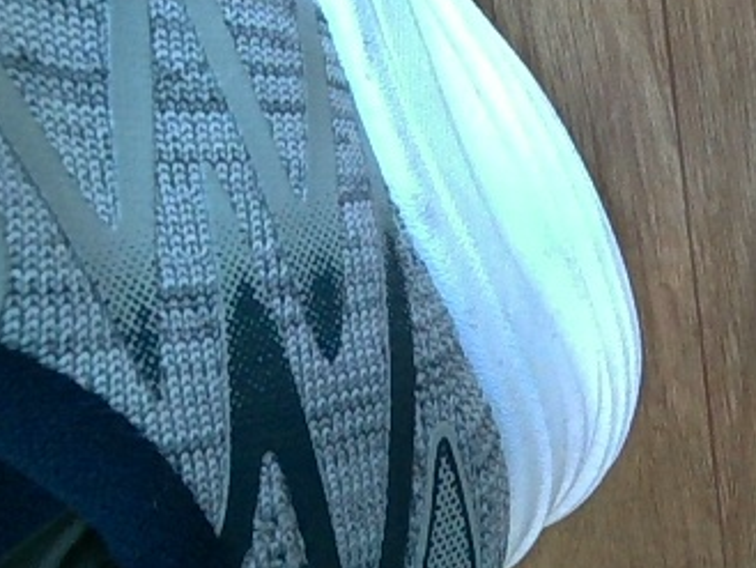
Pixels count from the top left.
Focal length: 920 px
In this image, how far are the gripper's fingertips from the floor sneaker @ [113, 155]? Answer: 5.7 cm
